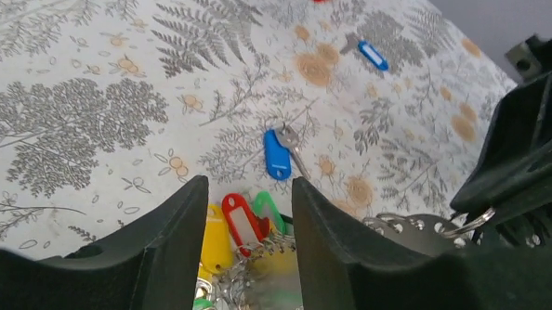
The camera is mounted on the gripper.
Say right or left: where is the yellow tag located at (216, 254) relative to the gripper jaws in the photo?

left

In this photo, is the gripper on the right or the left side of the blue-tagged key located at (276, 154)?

left

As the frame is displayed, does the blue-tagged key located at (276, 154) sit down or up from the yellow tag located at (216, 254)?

up

